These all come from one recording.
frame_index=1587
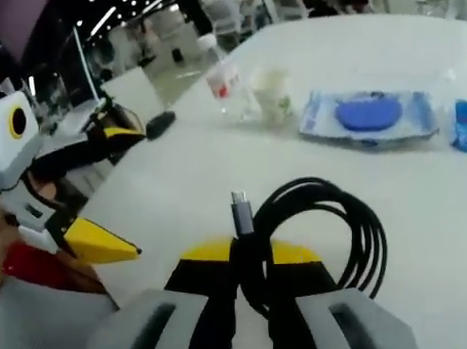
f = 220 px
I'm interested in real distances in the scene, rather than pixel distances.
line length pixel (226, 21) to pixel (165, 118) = 255.5 centimetres
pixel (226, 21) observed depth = 231.9 centimetres
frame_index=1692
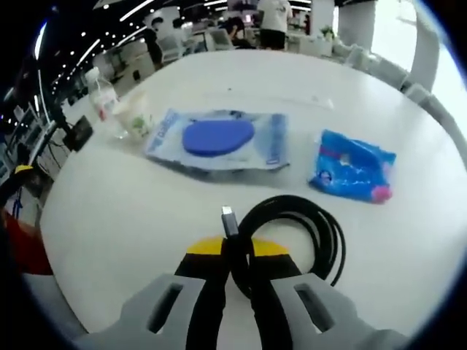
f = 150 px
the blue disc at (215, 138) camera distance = 20.2 centimetres
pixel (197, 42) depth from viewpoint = 220.3 centimetres
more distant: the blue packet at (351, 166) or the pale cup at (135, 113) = the pale cup
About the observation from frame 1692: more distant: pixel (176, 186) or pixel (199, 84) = pixel (199, 84)
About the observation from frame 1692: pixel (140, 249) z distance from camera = 13.6 centimetres
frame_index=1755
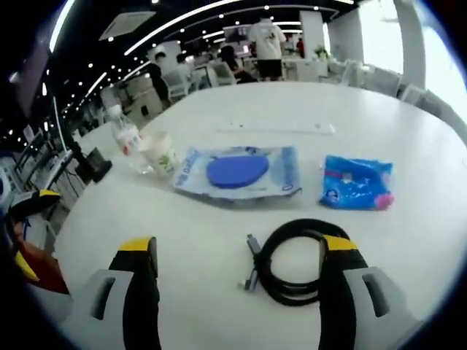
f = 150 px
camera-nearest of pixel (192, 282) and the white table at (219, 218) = pixel (192, 282)
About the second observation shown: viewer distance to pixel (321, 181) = 15.7 centimetres
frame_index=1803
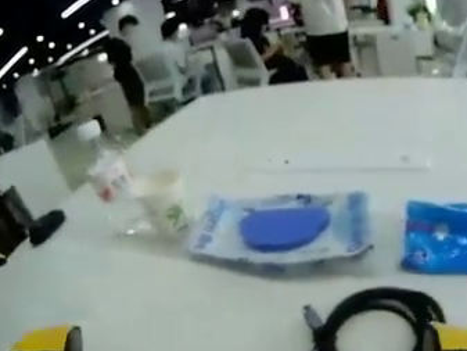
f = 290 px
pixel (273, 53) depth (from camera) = 234.4 centimetres
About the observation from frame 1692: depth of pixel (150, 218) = 15.8 centimetres
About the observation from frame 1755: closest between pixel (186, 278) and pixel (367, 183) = pixel (186, 278)
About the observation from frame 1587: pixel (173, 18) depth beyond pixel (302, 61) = 355.8 centimetres
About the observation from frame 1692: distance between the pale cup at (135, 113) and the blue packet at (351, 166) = 32.0 centimetres
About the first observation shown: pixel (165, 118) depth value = 53.0 centimetres
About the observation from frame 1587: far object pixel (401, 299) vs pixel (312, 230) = pixel (312, 230)
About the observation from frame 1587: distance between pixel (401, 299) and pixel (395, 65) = 45.3 centimetres
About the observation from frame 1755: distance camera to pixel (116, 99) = 349.9 centimetres
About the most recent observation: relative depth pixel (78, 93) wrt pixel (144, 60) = 206.2 centimetres
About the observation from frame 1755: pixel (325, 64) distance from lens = 194.2 centimetres
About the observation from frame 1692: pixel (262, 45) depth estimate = 177.1 centimetres
